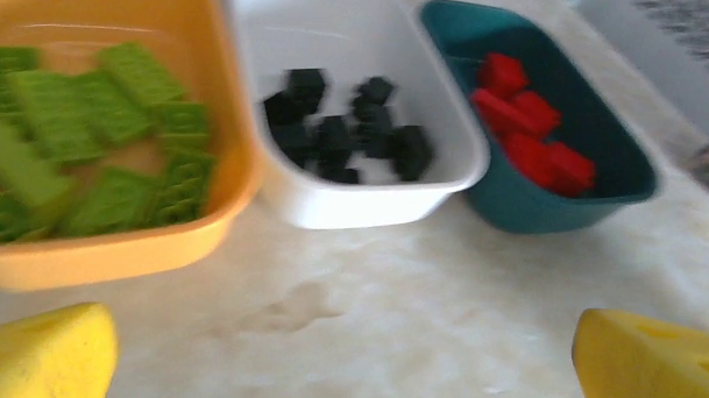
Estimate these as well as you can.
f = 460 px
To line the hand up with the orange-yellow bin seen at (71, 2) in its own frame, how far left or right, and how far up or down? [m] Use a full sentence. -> In gripper coordinates, pointing the fingers straight at the orange-yellow bin seen at (71, 2) calls for a shift of 0.207 meters left and 0.031 meters up.
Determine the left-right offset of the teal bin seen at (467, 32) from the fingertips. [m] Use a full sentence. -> The lateral shift required before the jaws line up with the teal bin seen at (467, 32) is 0.128 meters right.
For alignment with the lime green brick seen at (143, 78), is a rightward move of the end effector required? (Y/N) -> N
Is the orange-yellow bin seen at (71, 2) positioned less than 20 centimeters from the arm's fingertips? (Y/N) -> N
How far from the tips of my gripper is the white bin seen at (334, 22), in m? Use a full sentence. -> The distance separating the white bin seen at (334, 22) from the fingertips is 0.392 meters.
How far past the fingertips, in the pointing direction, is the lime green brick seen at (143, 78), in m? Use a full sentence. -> The gripper's remaining advance to be level with the lime green brick seen at (143, 78) is 0.243 meters.
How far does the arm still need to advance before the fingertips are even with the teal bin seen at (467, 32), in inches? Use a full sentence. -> Only counting the approach direction, the teal bin seen at (467, 32) is forward of the fingertip plane by 16.7 inches.
